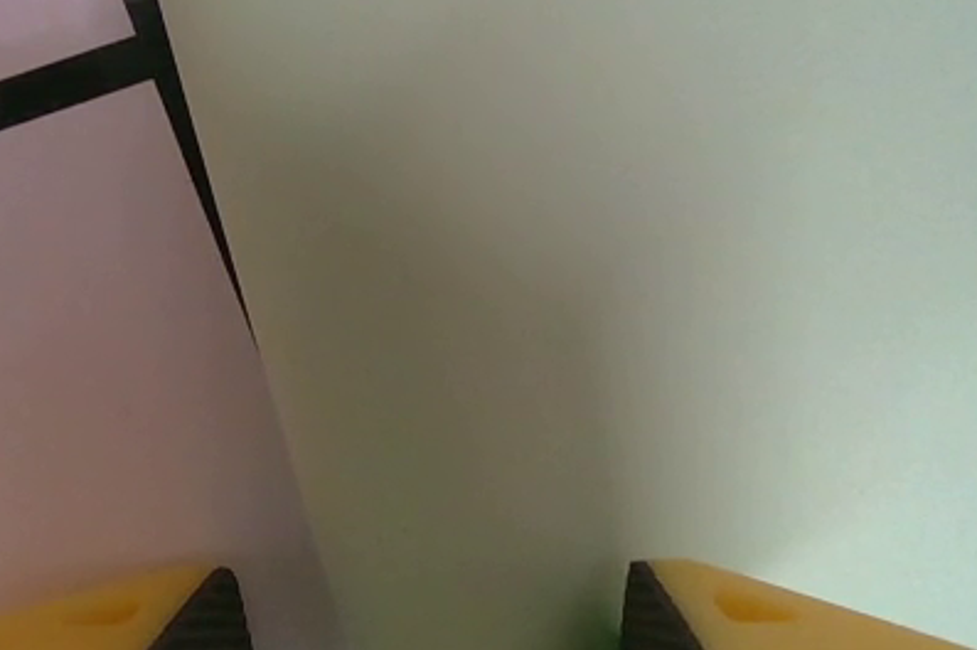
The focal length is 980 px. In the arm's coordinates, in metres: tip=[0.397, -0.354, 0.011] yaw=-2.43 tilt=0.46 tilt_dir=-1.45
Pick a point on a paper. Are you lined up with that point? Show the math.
Paper: pixel (616, 144)
Spot straight below the gripper: (420, 589)
Error right in the image: about 0.019 m
Error up in the image: about 0.044 m
Image right, in the arm's axes = (cos(yaw), sin(yaw)) = (cos(-2.43), sin(-2.43)) = (-0.757, -0.653)
Image up, in the arm's axes = (-sin(yaw), cos(yaw)) = (0.653, -0.757)
Move = error right * image right + error up * image up = 0.019 * (-0.757, -0.653) + 0.044 * (0.653, -0.757) = (0.014, -0.046) m
New position = tip + move = (0.397, -0.354) + (0.014, -0.046) = (0.411, -0.400) m
Length of the move = sqrt(0.014^2 + (-0.046)^2) = 0.048 m
Lined up (within 0.02 m)? 0.048 >= 0.02, so no
